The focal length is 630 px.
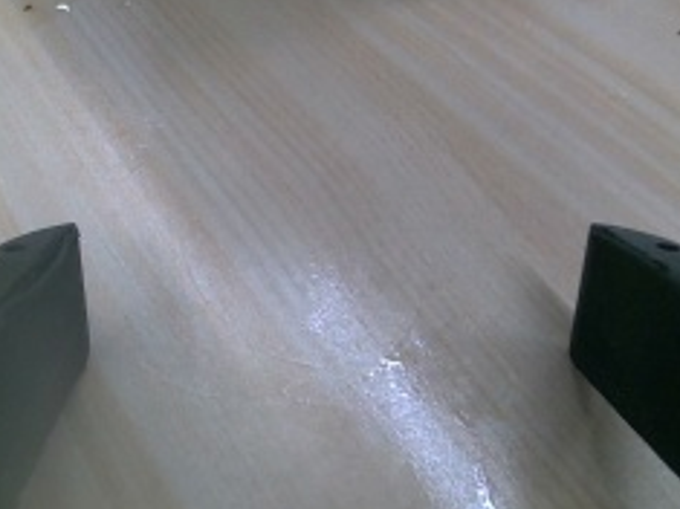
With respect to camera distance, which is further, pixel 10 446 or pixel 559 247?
pixel 559 247

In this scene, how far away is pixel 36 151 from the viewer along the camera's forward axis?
11.6 cm

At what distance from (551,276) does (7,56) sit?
117 millimetres

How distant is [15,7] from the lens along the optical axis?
13.2 cm

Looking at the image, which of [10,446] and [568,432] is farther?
[568,432]

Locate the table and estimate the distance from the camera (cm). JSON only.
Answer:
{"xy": [328, 267], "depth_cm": 11.1}

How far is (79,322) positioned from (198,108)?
55mm

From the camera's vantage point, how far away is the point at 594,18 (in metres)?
0.143

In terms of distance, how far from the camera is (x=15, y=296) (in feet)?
0.218

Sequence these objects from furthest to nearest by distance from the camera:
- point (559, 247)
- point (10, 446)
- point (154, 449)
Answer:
point (559, 247) > point (154, 449) > point (10, 446)

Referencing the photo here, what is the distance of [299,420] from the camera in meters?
0.099

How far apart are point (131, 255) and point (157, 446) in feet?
0.109

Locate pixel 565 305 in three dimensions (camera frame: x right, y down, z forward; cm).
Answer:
(3.8, 0.8, 11.1)

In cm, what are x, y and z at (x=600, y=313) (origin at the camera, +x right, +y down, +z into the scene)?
(3.4, 0.8, 8.7)

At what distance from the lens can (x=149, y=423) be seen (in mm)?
96

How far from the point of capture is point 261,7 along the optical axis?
0.450ft

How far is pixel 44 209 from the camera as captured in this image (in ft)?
0.363

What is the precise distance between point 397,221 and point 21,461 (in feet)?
0.237
